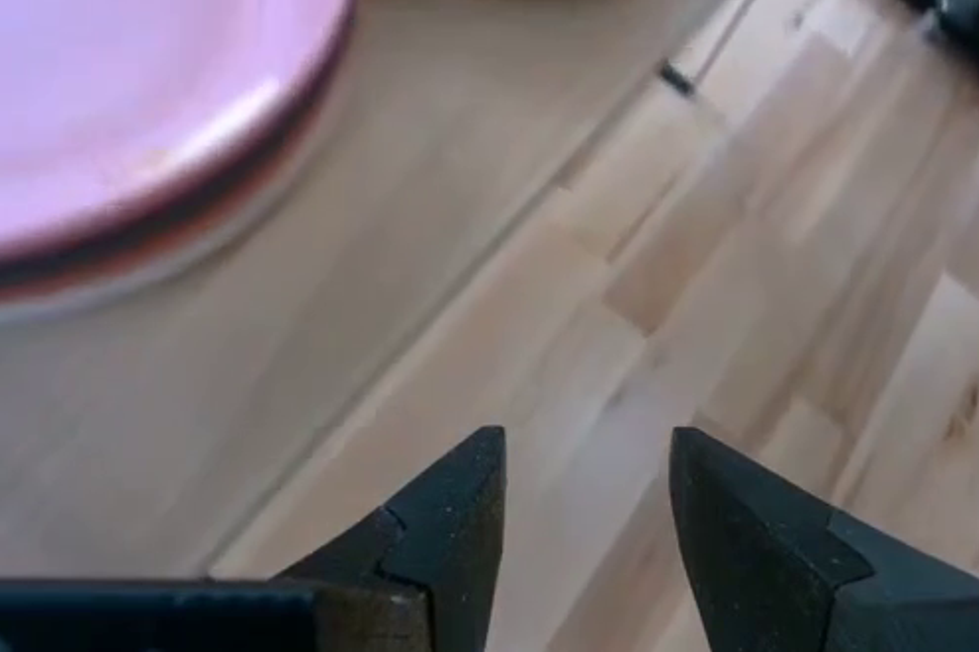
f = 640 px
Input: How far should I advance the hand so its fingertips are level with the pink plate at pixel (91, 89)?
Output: 0.07 m
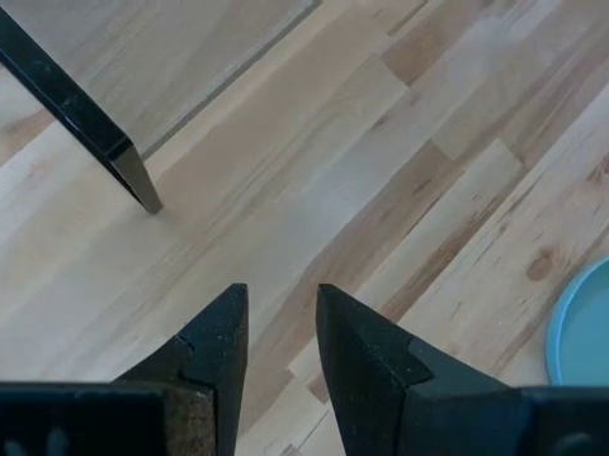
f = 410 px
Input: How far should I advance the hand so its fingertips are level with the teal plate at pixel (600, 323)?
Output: 0.22 m
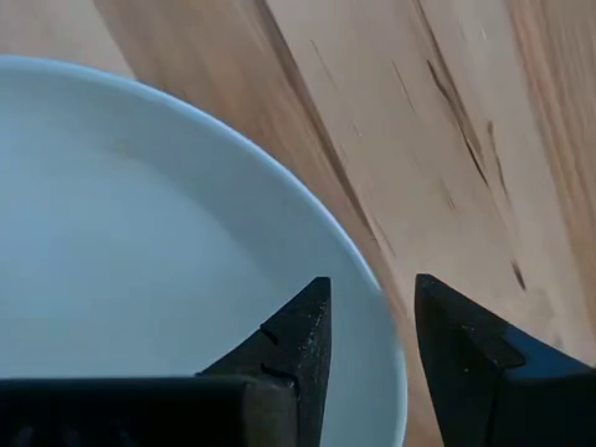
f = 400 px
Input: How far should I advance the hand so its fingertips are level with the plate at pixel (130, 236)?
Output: 0.03 m
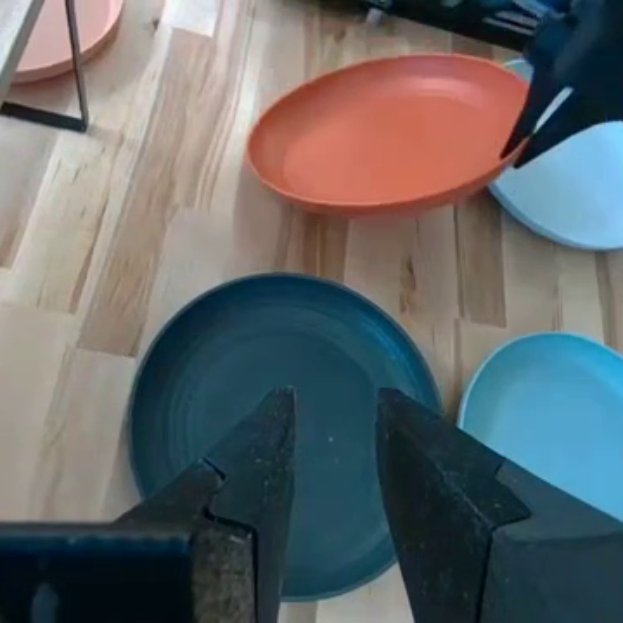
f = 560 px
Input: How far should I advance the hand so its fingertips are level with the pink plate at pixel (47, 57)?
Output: 0.37 m
